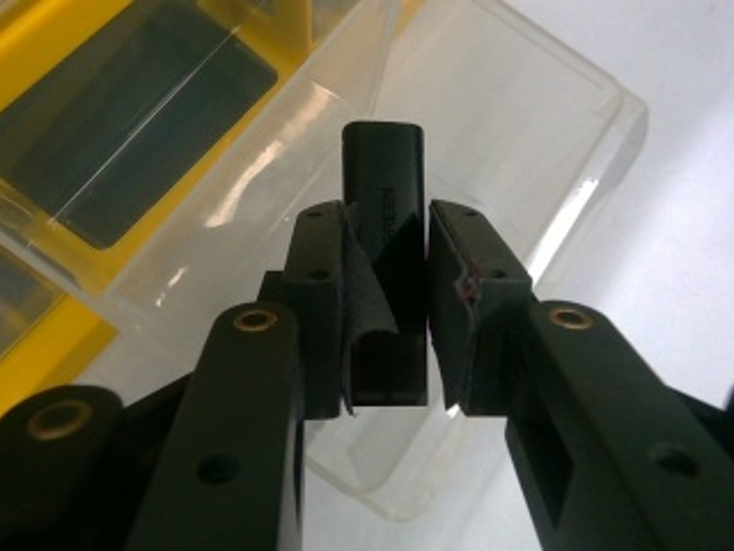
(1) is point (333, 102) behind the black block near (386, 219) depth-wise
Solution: Yes.
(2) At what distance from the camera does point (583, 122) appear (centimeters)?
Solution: 24 centimeters.
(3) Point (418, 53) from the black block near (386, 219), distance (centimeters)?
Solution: 18 centimeters.
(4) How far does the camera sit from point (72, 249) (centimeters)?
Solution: 17 centimeters.
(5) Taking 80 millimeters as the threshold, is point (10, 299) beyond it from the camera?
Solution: Yes.
